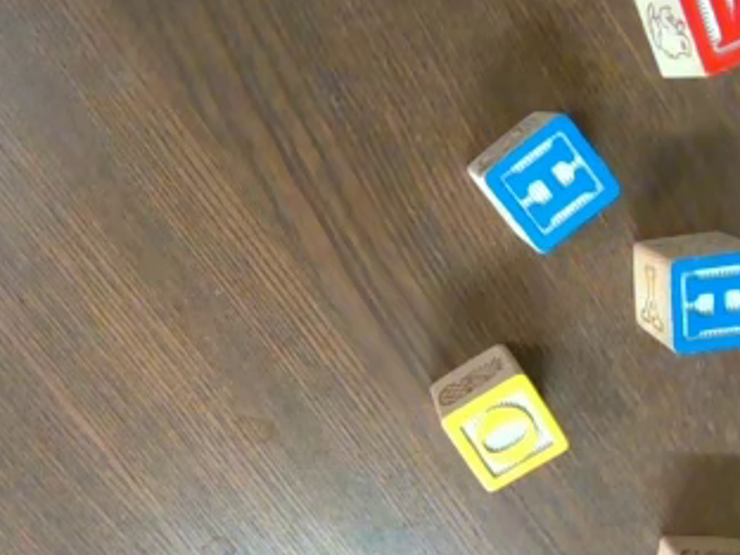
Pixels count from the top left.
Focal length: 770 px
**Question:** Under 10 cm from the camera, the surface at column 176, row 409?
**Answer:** No

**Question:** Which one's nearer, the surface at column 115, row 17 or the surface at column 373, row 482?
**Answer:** It looks like the surface at column 115, row 17 is nearer.

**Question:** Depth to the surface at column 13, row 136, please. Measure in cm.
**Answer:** The surface at column 13, row 136 sits about 24.7 cm away.

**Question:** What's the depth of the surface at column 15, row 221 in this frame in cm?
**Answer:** 25.4 cm.

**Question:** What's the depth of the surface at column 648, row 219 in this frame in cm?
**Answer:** The surface at column 648, row 219 sits about 26.1 cm away.

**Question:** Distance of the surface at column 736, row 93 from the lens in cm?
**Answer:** Roughly 25.3 cm.

